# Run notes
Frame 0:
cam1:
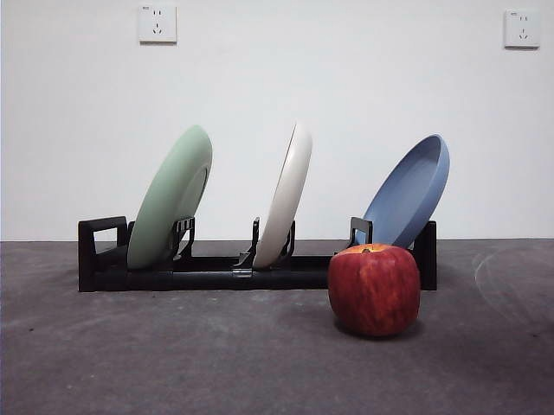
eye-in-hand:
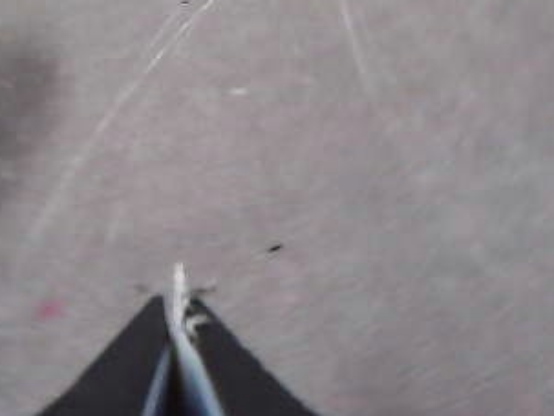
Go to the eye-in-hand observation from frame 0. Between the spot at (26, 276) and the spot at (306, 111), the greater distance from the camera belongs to the spot at (306, 111).
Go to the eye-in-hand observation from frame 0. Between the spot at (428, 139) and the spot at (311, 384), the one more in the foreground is the spot at (311, 384).
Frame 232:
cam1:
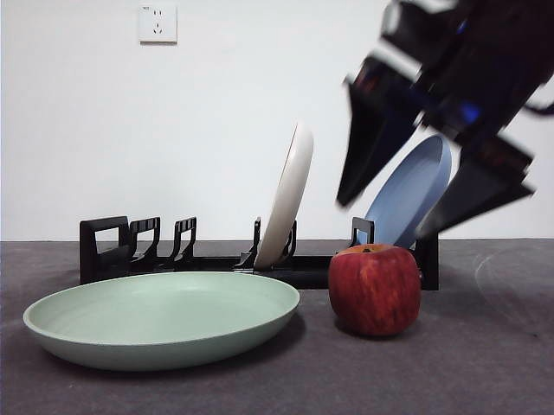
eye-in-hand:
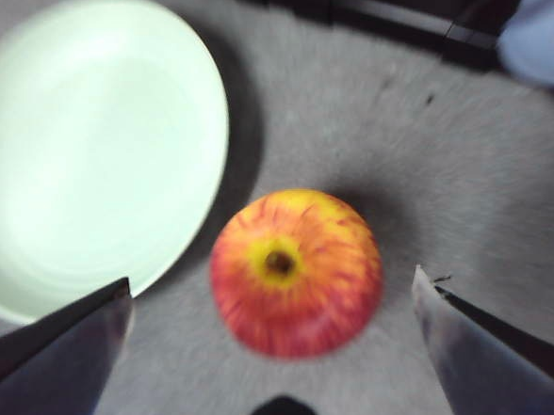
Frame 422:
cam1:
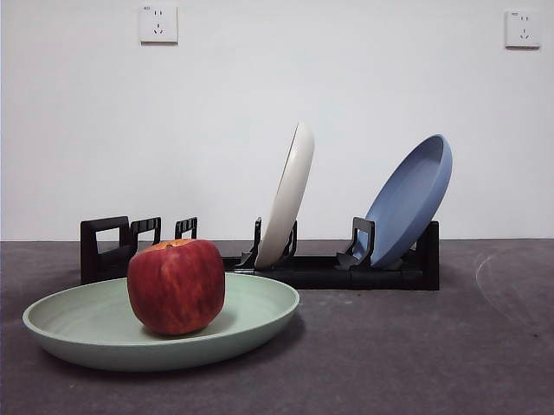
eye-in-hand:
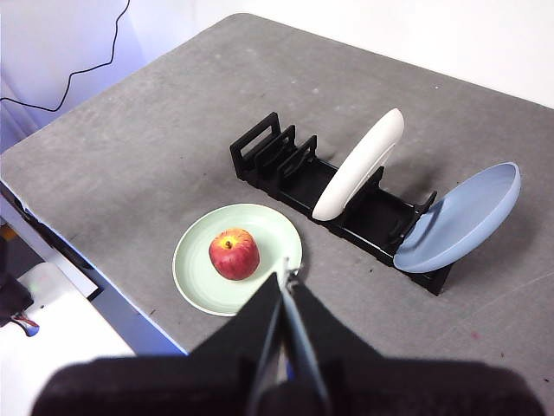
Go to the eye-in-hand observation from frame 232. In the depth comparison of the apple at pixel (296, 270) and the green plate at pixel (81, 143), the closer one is the apple.
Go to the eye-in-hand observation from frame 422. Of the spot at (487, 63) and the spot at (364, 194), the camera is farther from the spot at (487, 63).
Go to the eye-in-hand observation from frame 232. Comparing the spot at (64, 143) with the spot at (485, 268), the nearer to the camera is the spot at (485, 268).
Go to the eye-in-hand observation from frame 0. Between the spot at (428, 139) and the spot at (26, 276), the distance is 17.4 cm.
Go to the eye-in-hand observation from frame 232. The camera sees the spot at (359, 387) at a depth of 20.3 cm.
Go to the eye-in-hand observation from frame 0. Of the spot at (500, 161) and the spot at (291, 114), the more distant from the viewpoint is the spot at (291, 114).
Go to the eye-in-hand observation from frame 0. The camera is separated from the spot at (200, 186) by 35.1 cm.
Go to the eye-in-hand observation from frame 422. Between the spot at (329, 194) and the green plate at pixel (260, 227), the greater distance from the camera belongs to the green plate at pixel (260, 227).
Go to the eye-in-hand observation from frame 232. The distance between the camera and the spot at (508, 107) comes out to 21.4 cm.
